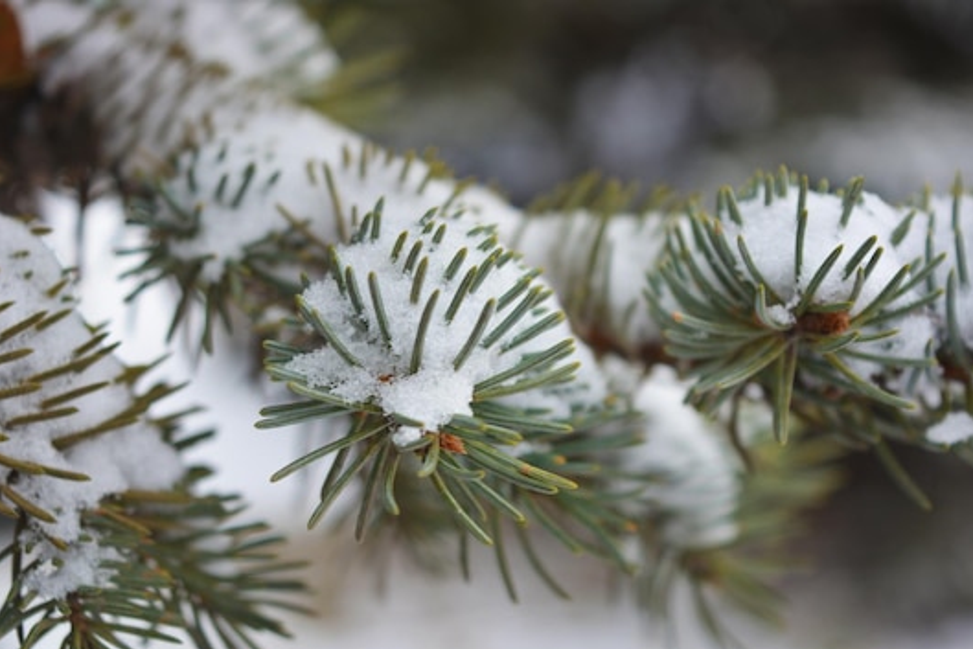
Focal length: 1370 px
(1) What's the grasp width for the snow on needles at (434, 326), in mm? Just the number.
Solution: 45
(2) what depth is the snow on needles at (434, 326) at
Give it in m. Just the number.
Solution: 0.206
